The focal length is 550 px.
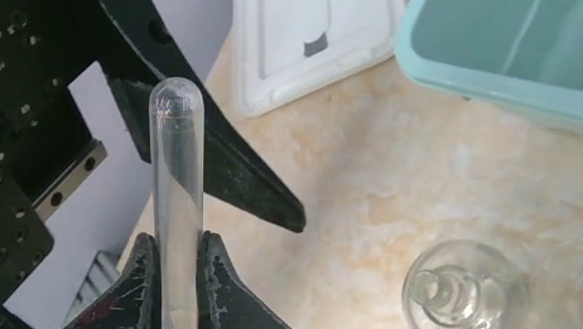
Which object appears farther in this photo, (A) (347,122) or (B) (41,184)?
(A) (347,122)

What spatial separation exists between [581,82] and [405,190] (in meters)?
0.146

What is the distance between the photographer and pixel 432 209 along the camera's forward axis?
1.508 ft

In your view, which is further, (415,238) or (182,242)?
(415,238)

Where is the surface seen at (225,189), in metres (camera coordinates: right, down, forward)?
(-0.024, 0.009, 0.195)

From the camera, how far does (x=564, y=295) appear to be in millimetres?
384

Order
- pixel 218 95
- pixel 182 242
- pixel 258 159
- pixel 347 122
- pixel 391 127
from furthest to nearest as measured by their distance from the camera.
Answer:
pixel 218 95 → pixel 347 122 → pixel 391 127 → pixel 258 159 → pixel 182 242

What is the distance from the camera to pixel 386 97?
0.519 meters

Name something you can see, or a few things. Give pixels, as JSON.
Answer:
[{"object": "tube", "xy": [174, 167]}]

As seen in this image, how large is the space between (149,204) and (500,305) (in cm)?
46.2

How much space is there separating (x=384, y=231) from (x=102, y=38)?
354mm

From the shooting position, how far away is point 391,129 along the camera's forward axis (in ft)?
1.661

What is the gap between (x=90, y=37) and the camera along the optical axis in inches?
6.84

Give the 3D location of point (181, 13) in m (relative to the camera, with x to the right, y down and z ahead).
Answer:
(-0.146, -0.200, 0.707)

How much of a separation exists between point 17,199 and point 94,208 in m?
0.592

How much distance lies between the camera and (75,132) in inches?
8.00

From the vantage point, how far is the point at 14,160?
0.596 feet

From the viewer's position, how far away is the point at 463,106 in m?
0.469
